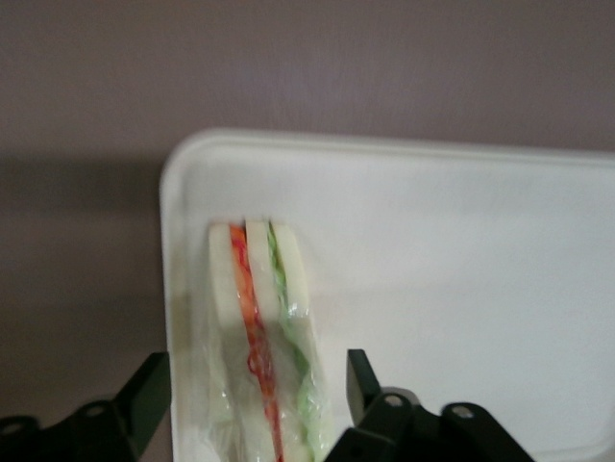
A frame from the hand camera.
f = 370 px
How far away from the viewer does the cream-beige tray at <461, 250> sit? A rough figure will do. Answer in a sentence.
It's 0.26 m away.
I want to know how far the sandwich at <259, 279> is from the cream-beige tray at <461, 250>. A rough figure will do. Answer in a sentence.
It's about 0.14 m.
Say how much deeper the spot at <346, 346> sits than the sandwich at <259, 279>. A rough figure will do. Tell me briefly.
Roughly 0.05 m farther from the camera.
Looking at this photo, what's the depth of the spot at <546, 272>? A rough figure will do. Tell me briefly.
0.27 m.
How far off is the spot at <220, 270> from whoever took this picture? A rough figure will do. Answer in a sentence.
That's 0.21 m.
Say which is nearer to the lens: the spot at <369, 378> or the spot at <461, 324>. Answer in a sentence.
The spot at <369, 378> is in front.
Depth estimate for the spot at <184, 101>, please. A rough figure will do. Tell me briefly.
About 0.20 m from the camera.
